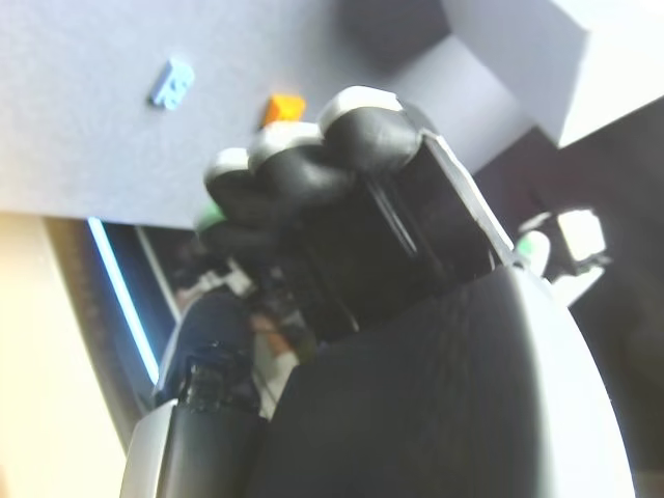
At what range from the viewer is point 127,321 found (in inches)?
20.16

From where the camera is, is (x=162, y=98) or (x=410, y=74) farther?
(x=410, y=74)

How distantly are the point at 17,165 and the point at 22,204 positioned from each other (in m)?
0.04

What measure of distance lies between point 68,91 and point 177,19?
0.277 feet

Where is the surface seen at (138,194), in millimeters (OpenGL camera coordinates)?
(-203, 66, -319)

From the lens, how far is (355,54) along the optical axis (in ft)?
1.03

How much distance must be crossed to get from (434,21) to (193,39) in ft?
0.74

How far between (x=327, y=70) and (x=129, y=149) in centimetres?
18.3

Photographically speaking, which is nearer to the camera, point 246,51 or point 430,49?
point 246,51

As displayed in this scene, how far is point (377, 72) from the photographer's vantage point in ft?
1.14

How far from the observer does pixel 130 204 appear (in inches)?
12.76

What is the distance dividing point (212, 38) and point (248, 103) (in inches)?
2.55

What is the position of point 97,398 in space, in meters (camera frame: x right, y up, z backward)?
(-0.329, -0.171, -0.430)

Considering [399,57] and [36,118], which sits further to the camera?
[399,57]

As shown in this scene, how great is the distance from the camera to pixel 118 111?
244 millimetres

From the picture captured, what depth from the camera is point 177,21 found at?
21.5 cm

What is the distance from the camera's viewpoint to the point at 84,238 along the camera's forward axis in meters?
0.54

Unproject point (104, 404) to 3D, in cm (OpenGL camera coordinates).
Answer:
(-32.0, -17.8, -43.1)

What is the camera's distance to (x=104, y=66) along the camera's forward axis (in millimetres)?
214

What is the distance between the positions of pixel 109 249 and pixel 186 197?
0.31 m

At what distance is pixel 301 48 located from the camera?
0.918 ft
